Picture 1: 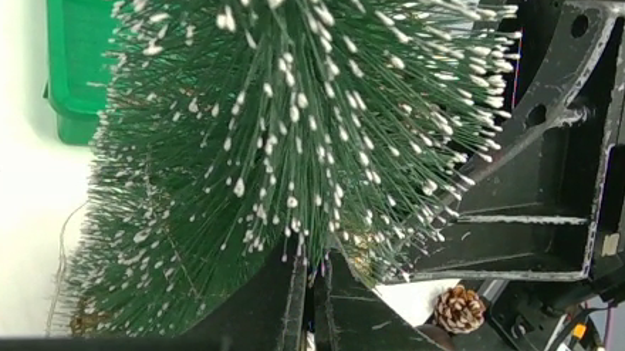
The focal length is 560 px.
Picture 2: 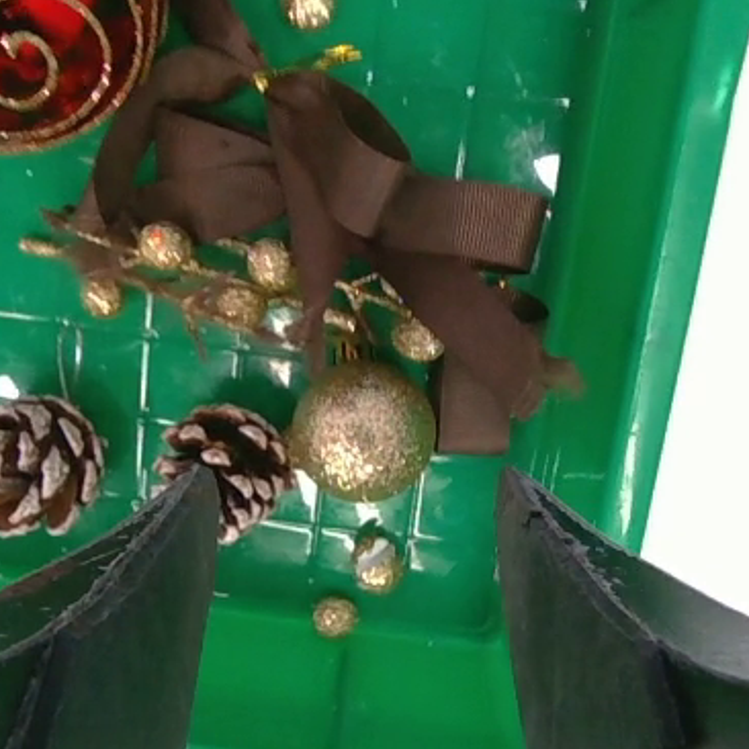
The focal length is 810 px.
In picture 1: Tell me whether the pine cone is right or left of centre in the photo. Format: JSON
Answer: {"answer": "right"}
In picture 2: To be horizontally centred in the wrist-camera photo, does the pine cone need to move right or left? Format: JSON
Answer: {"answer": "right"}
